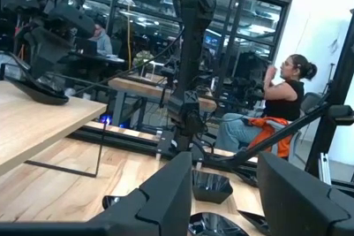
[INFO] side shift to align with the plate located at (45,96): left by 25 cm
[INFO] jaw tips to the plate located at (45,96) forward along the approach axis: 32 cm
